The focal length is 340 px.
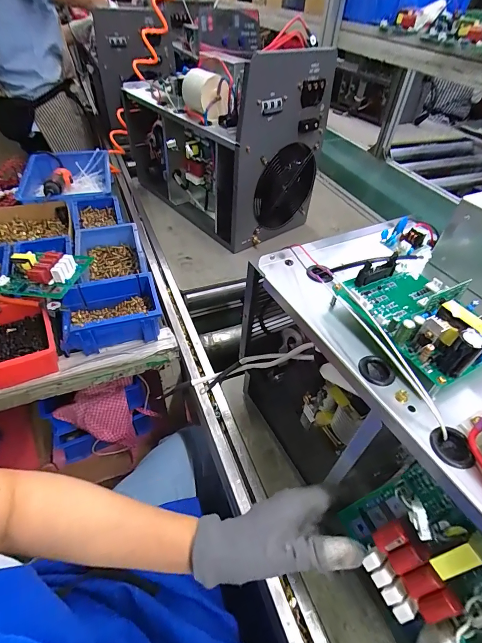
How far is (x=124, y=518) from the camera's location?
30.7cm

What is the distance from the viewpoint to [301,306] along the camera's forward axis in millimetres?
402

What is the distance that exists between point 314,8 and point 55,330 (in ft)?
3.90

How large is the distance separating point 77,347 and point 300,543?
0.44 m

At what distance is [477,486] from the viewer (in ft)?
0.74

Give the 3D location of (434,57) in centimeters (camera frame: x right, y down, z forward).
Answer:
(41.3, -56.3, 72.0)

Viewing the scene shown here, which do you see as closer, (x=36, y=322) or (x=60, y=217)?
(x=36, y=322)

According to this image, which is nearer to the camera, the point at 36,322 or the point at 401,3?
the point at 36,322

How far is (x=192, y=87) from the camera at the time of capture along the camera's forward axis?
74.5 cm

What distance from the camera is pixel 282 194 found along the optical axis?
81.1cm

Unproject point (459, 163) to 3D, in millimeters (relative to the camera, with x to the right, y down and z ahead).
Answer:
(918, -663, 1415)

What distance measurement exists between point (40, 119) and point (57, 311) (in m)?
1.06

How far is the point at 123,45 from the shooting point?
1.04 meters

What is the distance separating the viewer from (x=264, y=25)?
1.23 metres

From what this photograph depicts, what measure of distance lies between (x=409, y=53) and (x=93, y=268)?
2.861 feet

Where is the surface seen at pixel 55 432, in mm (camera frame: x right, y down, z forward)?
(-391, 235, 711)

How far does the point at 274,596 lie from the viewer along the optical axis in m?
0.38

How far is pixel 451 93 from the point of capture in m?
1.83

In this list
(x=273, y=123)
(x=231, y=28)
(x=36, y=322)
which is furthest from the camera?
(x=231, y=28)

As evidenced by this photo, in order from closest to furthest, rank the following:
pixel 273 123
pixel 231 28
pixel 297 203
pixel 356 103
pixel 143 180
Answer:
pixel 273 123 → pixel 297 203 → pixel 143 180 → pixel 231 28 → pixel 356 103

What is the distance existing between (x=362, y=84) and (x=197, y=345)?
1.69 meters

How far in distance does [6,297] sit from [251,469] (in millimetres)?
476

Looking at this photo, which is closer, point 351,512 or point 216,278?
point 351,512
